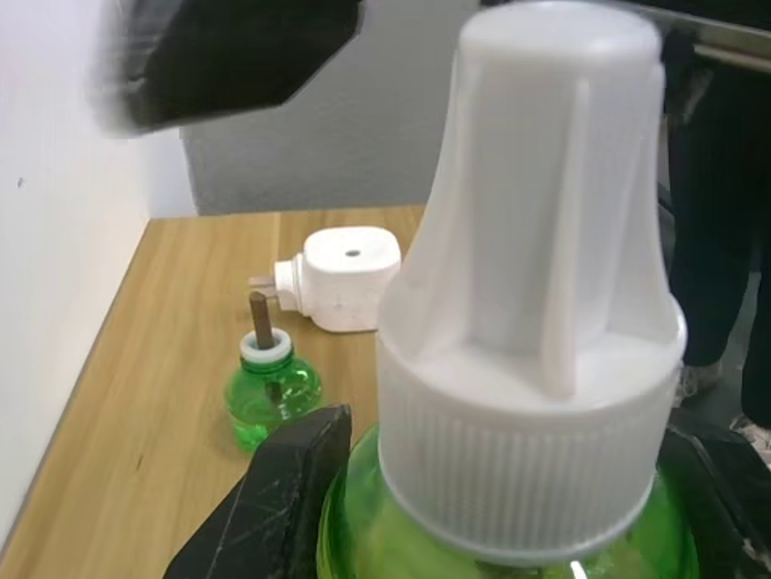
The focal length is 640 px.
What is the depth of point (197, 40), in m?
0.072
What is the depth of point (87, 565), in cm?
23.3
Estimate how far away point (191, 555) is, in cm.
6.2
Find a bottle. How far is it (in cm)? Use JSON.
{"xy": [506, 578], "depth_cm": 6.0}
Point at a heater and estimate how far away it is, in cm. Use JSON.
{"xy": [336, 277], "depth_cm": 35.0}
